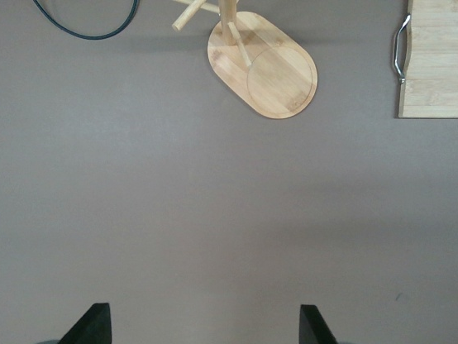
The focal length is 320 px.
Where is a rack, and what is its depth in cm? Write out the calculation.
Pixel: (264, 66)
Edges: (220, 77), (268, 22)
Size in pixels = √((268 − 220)² + (77 − 22)²) = 73 px
True size ≈ 12.9 cm
Depth = focal length × true size ÷ size in pixels = 320 × 12.9 ÷ 73 = 56.5 cm
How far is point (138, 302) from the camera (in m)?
0.677
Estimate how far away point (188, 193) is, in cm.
63.6
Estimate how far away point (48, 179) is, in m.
0.640
